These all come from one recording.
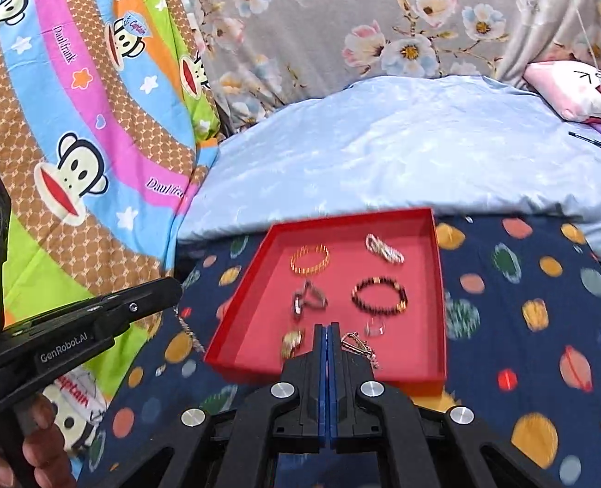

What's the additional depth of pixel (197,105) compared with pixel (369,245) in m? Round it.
0.53 metres
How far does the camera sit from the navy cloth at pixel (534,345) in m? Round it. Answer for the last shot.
0.20 metres
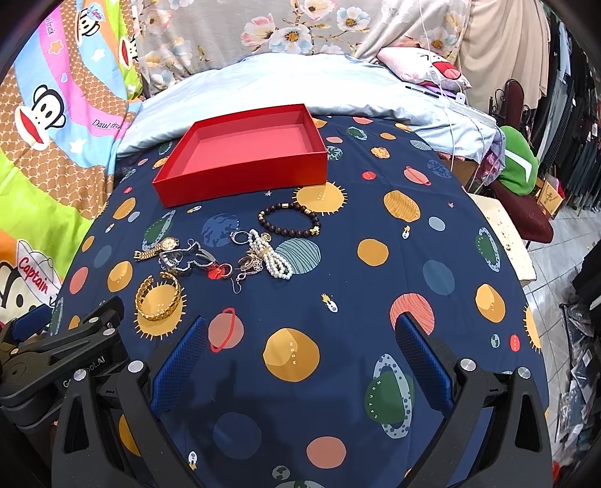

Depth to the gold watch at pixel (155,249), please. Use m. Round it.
0.25 metres
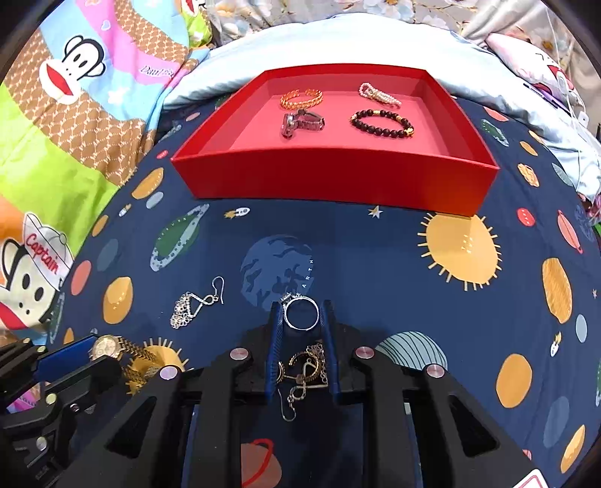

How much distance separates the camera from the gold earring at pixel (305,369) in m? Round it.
0.12 metres
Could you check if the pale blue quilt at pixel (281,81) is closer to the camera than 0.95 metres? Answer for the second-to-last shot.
yes
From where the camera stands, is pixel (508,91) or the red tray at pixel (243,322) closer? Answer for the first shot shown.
the red tray at pixel (243,322)
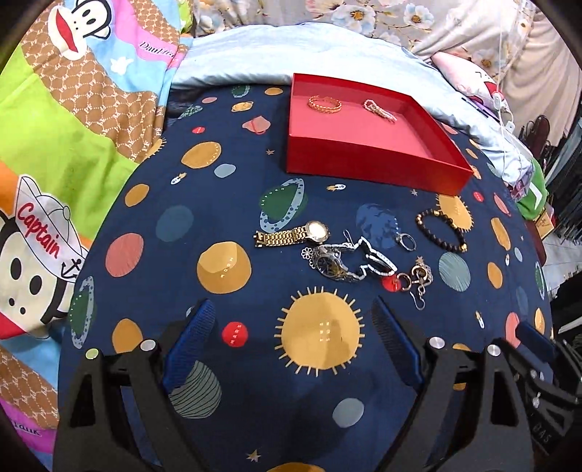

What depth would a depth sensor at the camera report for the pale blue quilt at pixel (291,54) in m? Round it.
0.45 metres
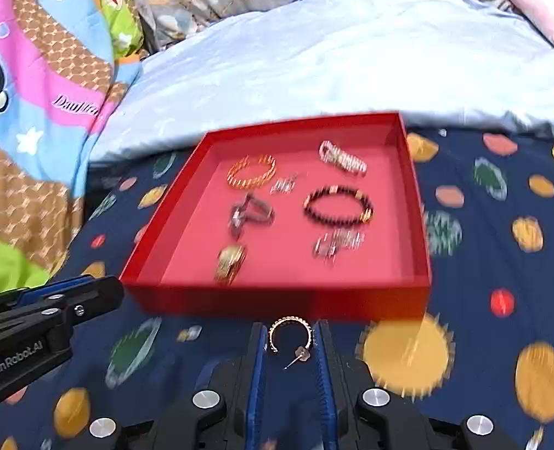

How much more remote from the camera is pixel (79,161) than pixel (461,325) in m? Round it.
0.30 metres
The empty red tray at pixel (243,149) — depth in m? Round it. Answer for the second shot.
0.39 metres
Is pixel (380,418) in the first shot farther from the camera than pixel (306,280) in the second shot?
no
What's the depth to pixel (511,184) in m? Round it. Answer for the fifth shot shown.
0.30 metres
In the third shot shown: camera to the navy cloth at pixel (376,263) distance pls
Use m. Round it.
0.14 metres
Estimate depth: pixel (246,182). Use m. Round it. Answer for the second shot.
0.29 metres
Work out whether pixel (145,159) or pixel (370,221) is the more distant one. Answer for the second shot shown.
pixel (145,159)
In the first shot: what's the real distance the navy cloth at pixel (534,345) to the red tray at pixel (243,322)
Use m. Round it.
0.34 metres
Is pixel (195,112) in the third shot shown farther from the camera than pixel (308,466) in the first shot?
yes
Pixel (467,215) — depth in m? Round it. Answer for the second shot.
0.27 metres
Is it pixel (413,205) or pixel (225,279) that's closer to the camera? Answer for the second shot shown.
pixel (225,279)
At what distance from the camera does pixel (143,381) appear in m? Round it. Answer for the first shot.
0.34 metres
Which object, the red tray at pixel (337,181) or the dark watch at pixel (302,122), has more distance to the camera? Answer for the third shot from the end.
the dark watch
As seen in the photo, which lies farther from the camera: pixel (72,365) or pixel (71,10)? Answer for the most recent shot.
pixel (71,10)
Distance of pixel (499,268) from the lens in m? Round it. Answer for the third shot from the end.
0.12 metres
